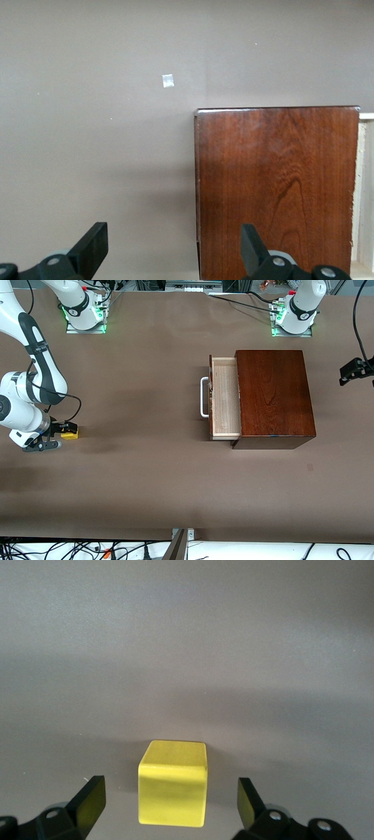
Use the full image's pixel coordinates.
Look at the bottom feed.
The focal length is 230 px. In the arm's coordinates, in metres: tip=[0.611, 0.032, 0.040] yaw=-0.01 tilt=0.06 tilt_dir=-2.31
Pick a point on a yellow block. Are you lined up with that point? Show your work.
Yellow block: pixel (173, 783)
Going straight down, the gripper lands at: (173, 783)
Gap right in the picture ≈ 0.000 m
Gap up in the picture ≈ 0.002 m
Picture right, in the arm's axes = (cos(yaw), sin(yaw)) = (cos(-0.01), sin(-0.01)) = (1.000, -0.010)
Picture up, in the arm's axes = (-sin(yaw), cos(yaw)) = (0.010, 1.000)
Move = gap right * picture right + gap up * picture up = 0.000 * (1.000, -0.010) + 0.002 * (0.010, 1.000) = (0.000, 0.002) m
Target = tip + move = (0.611, 0.032) + (0.000, 0.002) = (0.611, 0.034) m
Distance to move = sqrt(0.000^2 + 0.002^2) = 0.002 m
Lined up (within 0.02 m)? 0.002 < 0.02, so yes
